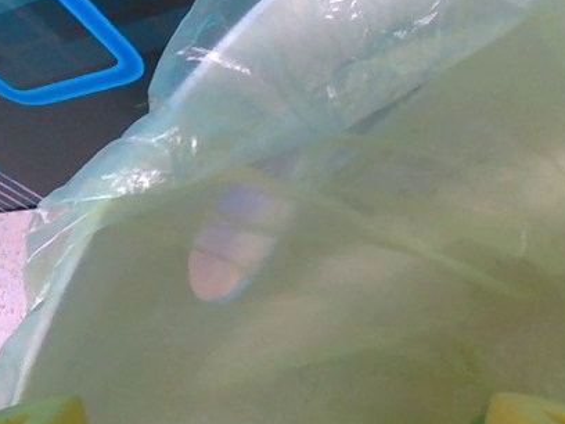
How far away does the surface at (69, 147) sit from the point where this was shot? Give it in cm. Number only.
46.1

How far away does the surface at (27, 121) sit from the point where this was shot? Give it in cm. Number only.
42.9

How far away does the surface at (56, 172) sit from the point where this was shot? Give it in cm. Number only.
50.5

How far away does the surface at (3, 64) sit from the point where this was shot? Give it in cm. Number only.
36.6

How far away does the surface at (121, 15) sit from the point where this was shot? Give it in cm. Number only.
31.5

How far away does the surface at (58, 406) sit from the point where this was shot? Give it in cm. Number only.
8.3

